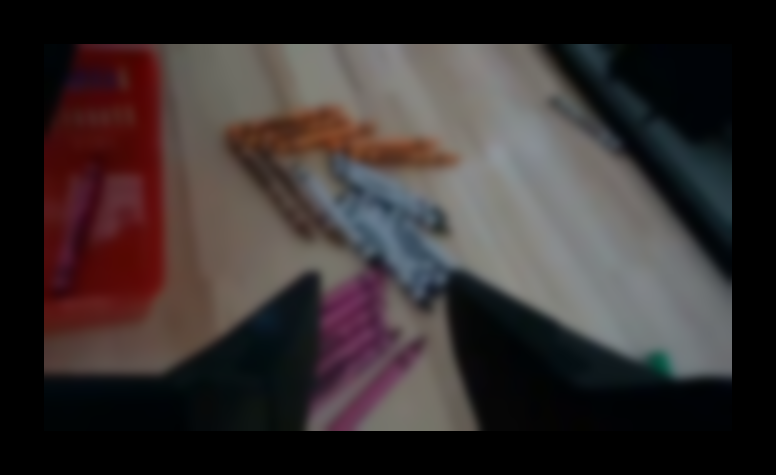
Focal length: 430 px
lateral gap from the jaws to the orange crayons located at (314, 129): 1.4 inches to the left
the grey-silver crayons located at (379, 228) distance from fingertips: 6.3 inches
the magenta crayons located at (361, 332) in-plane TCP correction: 0.1 inches to the left, 3.4 inches down
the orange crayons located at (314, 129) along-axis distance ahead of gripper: 8.4 inches
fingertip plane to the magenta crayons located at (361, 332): 3.9 inches
